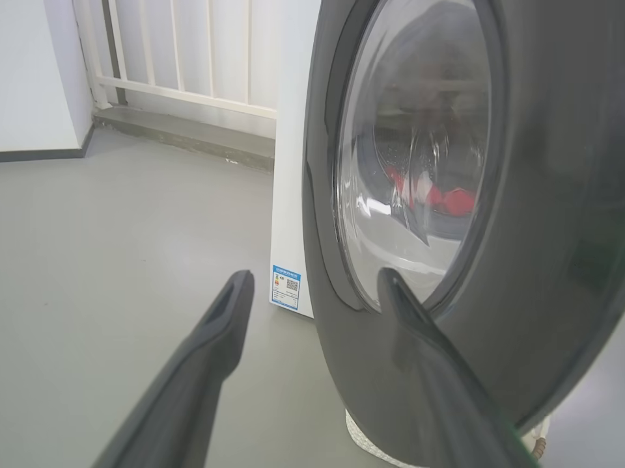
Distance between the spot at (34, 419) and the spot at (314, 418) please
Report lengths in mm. 461
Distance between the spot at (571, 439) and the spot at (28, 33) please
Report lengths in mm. 2021
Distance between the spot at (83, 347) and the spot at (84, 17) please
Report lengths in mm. 1561
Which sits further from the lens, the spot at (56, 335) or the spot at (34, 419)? spot at (56, 335)
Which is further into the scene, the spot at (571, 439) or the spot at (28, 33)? spot at (28, 33)
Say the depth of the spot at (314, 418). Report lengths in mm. 554
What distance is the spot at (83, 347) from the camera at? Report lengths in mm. 622
